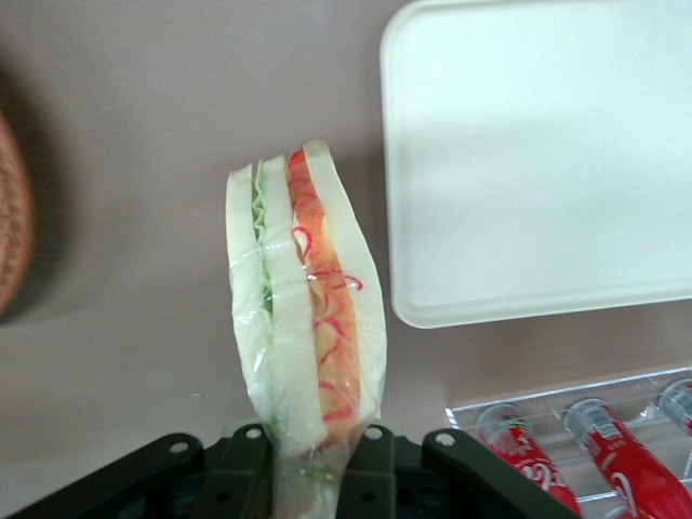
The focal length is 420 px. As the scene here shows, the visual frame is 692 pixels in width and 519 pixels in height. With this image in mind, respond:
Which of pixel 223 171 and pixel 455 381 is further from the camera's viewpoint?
pixel 455 381

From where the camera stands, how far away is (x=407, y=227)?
1.189 ft

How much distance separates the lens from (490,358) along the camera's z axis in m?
0.431

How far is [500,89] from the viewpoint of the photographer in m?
0.322

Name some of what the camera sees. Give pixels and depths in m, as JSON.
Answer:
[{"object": "reddish-brown wicker basket", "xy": [10, 217], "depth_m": 0.279}, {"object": "cream tray", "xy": [541, 150], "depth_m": 0.345}, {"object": "sandwich", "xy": [306, 296], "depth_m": 0.131}]

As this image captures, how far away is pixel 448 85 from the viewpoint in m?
0.318

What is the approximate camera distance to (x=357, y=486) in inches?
3.50

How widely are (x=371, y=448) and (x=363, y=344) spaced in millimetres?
28

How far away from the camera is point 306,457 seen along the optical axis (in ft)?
0.354

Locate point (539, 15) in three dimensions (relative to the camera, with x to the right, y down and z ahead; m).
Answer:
(0.138, -0.182, 0.303)

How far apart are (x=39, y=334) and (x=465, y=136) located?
0.412 m

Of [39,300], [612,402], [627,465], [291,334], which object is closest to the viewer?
[291,334]

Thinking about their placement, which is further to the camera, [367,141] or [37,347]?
[37,347]

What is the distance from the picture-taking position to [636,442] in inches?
16.38

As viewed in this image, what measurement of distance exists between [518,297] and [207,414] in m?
0.335

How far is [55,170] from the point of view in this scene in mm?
319

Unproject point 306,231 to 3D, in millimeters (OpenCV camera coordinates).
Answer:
(-15, -12, 148)

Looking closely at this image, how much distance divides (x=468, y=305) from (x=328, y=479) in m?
0.319
